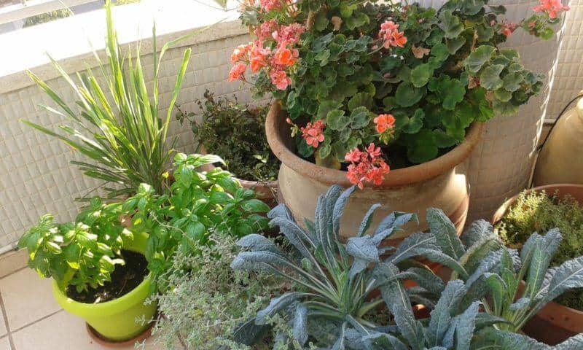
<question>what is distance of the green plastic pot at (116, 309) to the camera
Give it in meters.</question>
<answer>1.586 m.</answer>
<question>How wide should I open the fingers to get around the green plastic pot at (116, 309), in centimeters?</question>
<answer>20.8 cm.</answer>
